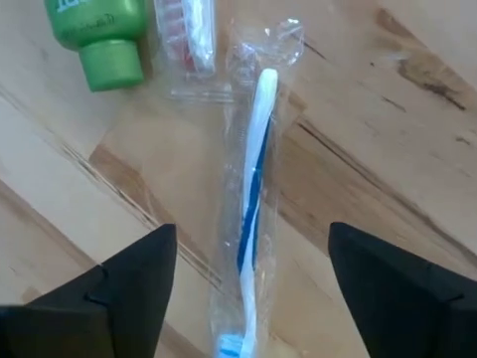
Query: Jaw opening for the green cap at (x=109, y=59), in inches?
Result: It measures about 0.8 inches.
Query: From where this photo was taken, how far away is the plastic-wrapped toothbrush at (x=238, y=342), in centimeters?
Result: I'd estimate 15.7 centimeters.
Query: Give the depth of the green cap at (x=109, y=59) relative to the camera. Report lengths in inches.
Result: About 4.8 inches from the camera.
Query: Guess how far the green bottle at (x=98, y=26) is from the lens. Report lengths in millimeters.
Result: 117 millimeters or so.
